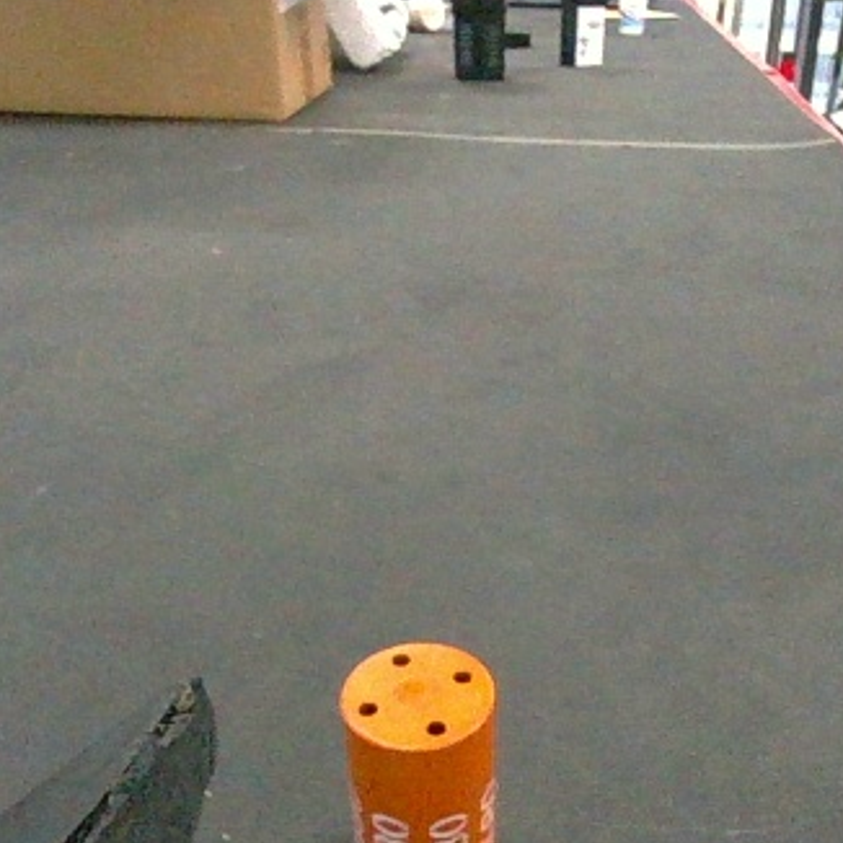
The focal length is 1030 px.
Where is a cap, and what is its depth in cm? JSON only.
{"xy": [420, 784], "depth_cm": 29.0}
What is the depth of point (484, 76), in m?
1.74
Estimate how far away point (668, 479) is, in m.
0.58
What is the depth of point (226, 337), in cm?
75.2
